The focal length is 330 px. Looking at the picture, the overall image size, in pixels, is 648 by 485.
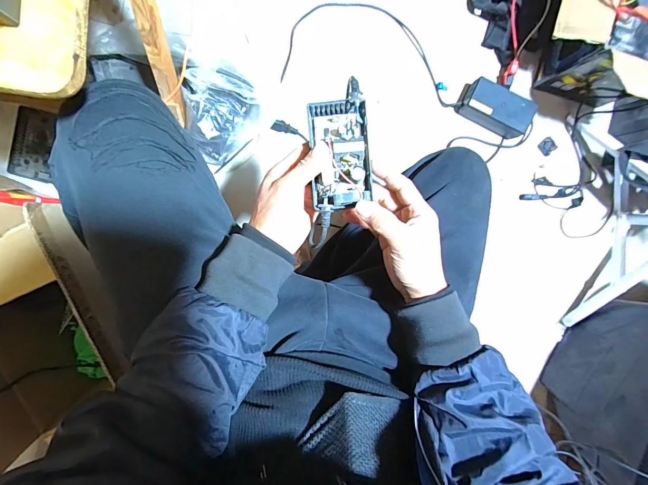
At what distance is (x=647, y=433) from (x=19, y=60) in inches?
41.07

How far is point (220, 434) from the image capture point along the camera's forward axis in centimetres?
31.2

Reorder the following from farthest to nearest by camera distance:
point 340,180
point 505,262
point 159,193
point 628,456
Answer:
1. point 505,262
2. point 628,456
3. point 340,180
4. point 159,193

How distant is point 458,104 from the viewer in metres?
0.809

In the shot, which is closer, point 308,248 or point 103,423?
point 103,423

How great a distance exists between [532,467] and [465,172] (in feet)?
1.157

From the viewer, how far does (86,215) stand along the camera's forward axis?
1.135 ft

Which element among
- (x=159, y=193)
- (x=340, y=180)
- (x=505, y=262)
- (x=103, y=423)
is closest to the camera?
(x=103, y=423)

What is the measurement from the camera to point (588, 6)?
24.87 inches

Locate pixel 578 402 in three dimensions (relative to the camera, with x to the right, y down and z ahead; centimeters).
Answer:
(61.4, 38.7, 78.7)

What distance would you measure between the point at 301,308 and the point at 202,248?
0.133 meters

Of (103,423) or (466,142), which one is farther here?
(466,142)

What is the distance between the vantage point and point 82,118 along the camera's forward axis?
32.3 cm

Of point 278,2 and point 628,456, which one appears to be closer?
point 628,456

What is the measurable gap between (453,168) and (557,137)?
22.46 inches

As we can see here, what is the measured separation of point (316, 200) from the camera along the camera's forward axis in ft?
1.239

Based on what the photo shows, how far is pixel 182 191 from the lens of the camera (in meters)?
0.360

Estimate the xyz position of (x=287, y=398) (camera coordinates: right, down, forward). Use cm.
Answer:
(-3.8, 16.6, 34.6)

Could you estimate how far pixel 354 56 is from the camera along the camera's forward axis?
0.779m

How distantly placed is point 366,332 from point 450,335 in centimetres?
10.3

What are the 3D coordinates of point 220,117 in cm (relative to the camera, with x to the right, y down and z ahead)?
(-21.9, -26.4, 68.7)

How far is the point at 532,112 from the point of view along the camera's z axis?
0.767 metres

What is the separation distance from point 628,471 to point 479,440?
22.32 inches
